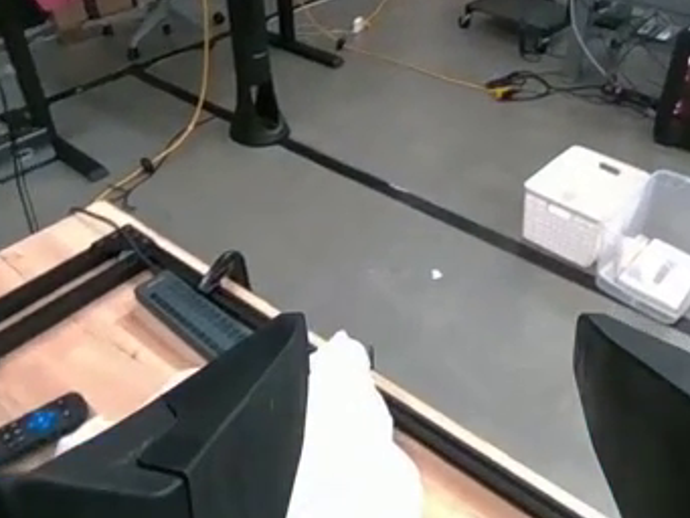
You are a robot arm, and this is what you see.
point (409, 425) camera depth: 27.5 inches
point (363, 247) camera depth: 94.7 inches
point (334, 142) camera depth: 117.3 inches
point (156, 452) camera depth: 2.5 inches
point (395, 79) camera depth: 137.4 inches
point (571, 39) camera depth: 144.7 inches
